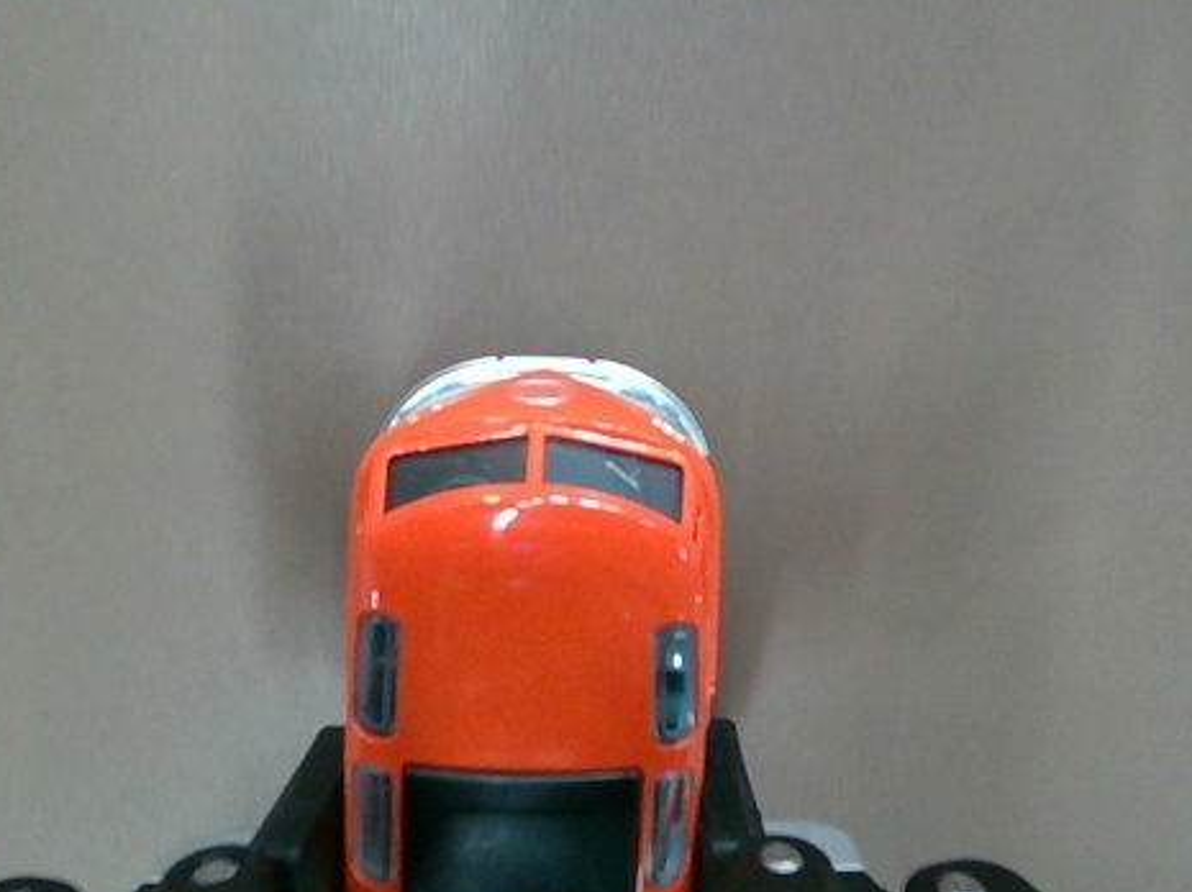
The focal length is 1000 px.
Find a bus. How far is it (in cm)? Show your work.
Pixel: (534, 513)
Opposite edges: (351, 677), (715, 683)
Size in the image = √((715 − 351)² + (683 − 677)²) = 364 px
Physical size ≈ 4.3 cm
Distance = focal length × physical size / size in the image = 1000 × 4.3 / 364 = 11.8 cm
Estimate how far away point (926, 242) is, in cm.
16.0
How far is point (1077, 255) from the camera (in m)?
0.161
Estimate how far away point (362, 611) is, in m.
0.115
